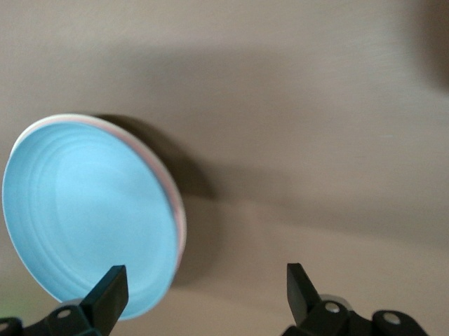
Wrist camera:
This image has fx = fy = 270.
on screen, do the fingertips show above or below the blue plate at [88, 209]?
below

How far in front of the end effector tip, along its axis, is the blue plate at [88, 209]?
12.8 centimeters

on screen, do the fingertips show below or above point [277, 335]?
above

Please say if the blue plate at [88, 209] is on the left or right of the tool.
left

